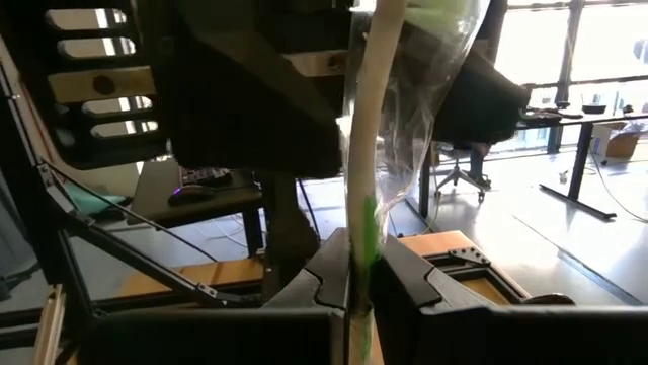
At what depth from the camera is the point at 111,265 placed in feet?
7.226

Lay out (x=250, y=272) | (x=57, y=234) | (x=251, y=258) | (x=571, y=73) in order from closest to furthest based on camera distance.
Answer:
1. (x=57, y=234)
2. (x=250, y=272)
3. (x=251, y=258)
4. (x=571, y=73)

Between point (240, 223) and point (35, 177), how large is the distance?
235.9cm

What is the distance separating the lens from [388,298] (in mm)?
76

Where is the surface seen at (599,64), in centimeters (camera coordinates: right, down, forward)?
(297.0, -129.5, 357.2)

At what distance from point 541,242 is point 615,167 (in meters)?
2.010

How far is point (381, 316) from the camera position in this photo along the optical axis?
0.083 meters

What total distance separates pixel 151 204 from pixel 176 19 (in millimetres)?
923

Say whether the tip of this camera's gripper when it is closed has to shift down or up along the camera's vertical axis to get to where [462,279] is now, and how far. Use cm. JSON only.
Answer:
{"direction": "down", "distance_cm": 16.6}

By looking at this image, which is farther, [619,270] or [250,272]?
[619,270]

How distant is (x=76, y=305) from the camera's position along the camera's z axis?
1.699 ft

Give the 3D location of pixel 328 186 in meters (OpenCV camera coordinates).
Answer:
(-0.021, 0.043, 3.470)

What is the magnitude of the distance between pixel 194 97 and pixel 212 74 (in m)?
0.011

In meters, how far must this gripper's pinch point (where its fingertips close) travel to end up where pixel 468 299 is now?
0.051

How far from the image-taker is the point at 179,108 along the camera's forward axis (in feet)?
0.338

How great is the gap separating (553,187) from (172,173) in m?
3.209

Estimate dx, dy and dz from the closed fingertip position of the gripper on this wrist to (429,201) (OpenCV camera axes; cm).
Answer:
(87.6, 15.4, 281.6)

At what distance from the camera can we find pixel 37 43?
0.331ft

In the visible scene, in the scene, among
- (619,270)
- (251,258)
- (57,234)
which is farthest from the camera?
(619,270)

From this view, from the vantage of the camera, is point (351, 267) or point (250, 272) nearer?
point (351, 267)

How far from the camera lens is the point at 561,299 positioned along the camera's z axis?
50.5 cm

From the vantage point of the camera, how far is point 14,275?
84.43 inches

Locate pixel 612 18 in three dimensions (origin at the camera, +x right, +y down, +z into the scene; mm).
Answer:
(2980, -1726, 3436)

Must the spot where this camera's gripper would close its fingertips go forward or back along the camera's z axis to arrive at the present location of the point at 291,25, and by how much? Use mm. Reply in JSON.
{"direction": "forward", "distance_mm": 19}

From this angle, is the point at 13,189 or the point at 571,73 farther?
the point at 571,73

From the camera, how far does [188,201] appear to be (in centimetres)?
89.6

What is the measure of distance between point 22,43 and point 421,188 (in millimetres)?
2679
